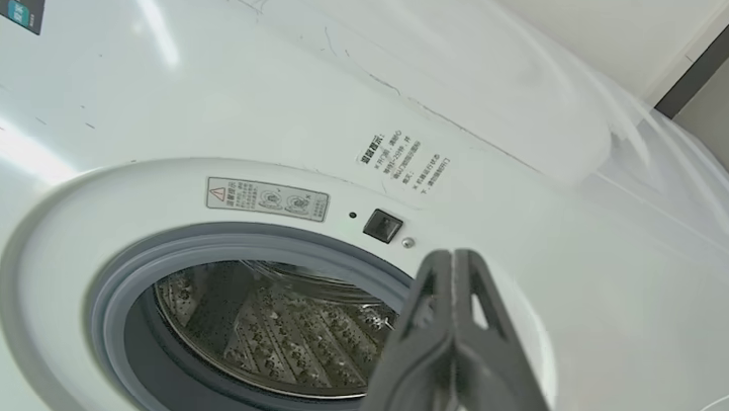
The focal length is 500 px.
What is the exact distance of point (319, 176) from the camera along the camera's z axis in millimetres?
342

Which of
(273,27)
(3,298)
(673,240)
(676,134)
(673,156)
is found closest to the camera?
(273,27)

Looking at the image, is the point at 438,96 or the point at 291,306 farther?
the point at 291,306

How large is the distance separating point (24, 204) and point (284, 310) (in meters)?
0.554

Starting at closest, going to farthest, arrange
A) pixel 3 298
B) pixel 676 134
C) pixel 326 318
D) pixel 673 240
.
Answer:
1. pixel 673 240
2. pixel 3 298
3. pixel 676 134
4. pixel 326 318

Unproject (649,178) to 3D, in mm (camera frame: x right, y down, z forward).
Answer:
(259, -26, 424)

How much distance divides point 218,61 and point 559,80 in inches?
15.46

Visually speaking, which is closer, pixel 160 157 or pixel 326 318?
pixel 160 157

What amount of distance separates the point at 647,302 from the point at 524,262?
0.343 feet

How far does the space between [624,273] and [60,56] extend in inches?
14.65

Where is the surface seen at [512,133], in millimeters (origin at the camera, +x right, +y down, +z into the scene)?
(98, -49, 326)

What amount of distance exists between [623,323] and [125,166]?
0.365m

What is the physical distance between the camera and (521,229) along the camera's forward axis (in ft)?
1.048

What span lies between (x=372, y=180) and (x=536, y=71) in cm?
28.9

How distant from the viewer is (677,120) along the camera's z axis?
834 millimetres

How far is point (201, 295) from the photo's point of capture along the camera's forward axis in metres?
0.792

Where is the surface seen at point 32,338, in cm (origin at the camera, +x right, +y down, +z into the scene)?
(-29.6, 12.0, 48.5)

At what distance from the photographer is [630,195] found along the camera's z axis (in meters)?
0.356

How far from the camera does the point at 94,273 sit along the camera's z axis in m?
0.425

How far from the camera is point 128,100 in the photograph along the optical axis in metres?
0.311

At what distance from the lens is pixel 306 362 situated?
80.9 centimetres

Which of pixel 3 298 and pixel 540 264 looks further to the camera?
pixel 3 298

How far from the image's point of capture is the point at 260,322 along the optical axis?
2.747ft
